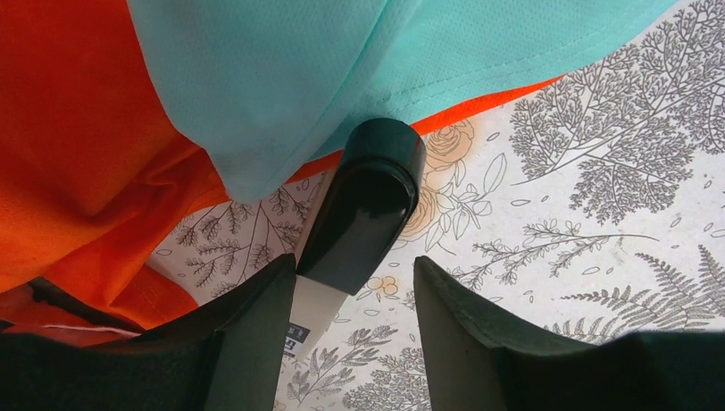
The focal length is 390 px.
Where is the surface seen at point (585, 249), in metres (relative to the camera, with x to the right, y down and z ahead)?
(0.114, 0.023, 0.196)

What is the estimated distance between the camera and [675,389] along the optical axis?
0.03 meters

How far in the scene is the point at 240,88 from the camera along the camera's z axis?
110mm

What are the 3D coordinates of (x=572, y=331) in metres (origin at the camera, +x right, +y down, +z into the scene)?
(0.124, 0.074, 0.224)

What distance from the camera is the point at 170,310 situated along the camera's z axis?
212mm

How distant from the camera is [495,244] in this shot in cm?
19.9

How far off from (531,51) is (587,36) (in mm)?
17

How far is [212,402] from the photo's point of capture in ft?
0.23

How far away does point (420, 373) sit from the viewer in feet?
0.83

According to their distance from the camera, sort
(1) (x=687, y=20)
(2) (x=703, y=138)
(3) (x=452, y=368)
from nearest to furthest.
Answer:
1. (3) (x=452, y=368)
2. (1) (x=687, y=20)
3. (2) (x=703, y=138)

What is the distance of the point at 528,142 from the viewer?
171 millimetres

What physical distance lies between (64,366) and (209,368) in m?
0.03

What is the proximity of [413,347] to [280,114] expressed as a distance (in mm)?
178

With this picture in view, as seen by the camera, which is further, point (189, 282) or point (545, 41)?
point (189, 282)

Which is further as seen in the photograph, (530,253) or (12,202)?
(530,253)

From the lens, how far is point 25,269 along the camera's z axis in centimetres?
16.1

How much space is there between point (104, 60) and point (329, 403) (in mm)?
254

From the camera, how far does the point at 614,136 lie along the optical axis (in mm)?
167

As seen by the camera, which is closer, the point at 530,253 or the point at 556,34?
the point at 556,34

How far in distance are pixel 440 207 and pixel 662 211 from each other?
10.5 centimetres

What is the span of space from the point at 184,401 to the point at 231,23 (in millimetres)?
85

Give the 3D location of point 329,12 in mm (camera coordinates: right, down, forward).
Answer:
(-8, -48, 96)

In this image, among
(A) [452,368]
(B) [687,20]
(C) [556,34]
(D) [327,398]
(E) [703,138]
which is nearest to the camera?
(A) [452,368]
